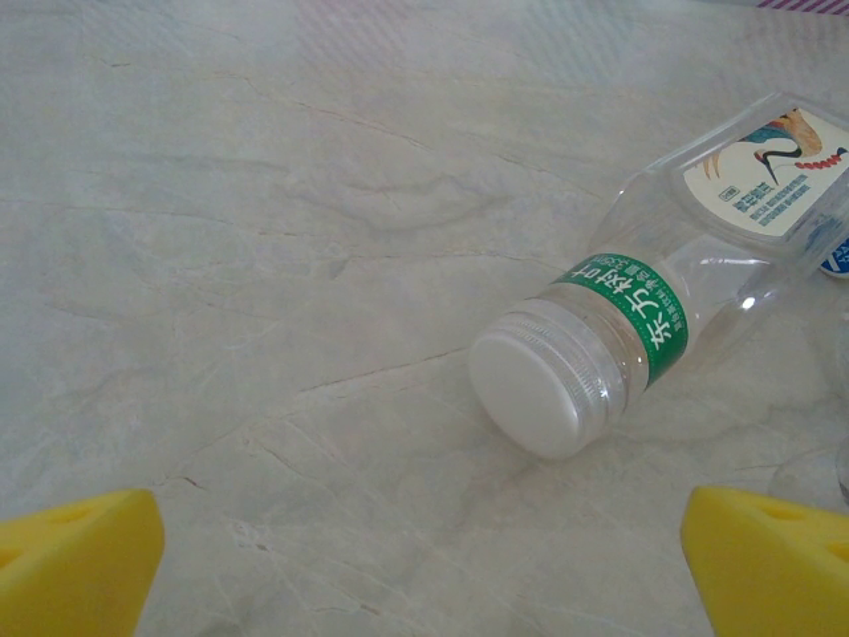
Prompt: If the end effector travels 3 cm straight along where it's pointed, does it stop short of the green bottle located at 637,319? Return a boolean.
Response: True

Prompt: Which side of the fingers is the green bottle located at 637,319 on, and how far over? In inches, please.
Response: My estimate is 2.2 in right.

